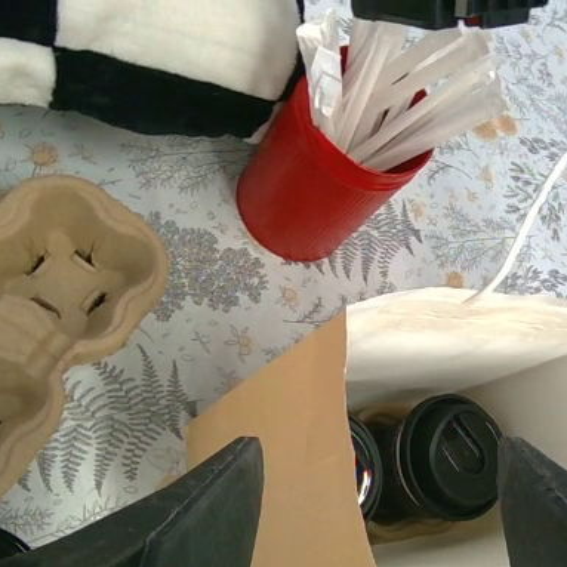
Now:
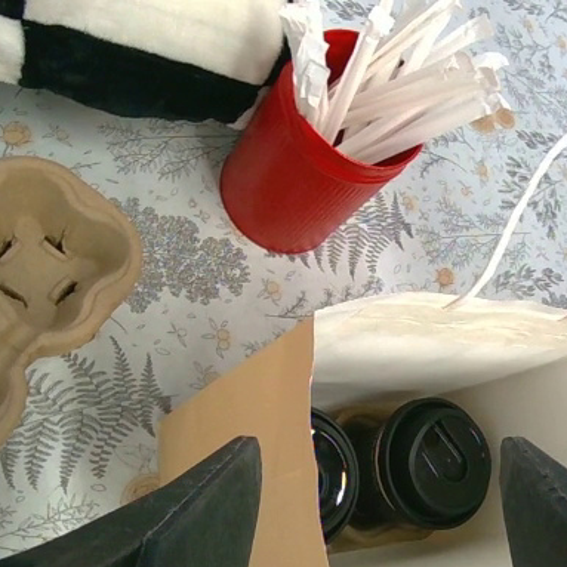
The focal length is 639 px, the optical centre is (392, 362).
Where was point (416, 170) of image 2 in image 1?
[423, 178]
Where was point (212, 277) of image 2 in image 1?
[232, 286]
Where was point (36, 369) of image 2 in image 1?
[69, 377]
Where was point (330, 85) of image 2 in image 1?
[343, 96]
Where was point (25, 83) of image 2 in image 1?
[56, 106]
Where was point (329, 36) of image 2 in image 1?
[342, 50]
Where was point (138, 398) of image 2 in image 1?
[165, 404]
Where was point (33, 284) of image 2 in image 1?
[65, 296]
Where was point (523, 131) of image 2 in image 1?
[525, 137]
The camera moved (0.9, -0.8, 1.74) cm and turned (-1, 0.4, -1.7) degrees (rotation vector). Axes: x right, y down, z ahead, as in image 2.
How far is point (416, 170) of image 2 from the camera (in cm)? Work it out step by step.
In image 1: (423, 178)
Lens distortion: small
Corrected for the turn = (423, 178) rotated by (1, -0.4, 1.7) degrees = (424, 167)
Shift in x = 424 - 416 = 8 px, too small to triangulate
Depth by eye: about 64.1 cm
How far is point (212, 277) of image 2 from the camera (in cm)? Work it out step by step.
In image 1: (232, 286)
Lens distortion: small
Corrected for the turn = (232, 286) rotated by (1, -0.4, 1.7) degrees = (229, 270)
Shift in x = 229 - 212 = 17 px
Pixels from centre = 229 - 392 = -163 px
Depth = (focal length * move right - pixels from centre * move ahead) / shift = (639 * 0.9 - (-163) * 1.74) / 17 = (575.1 - (-283.62)) / 17 = 858.72 / 17 = 50.5 cm
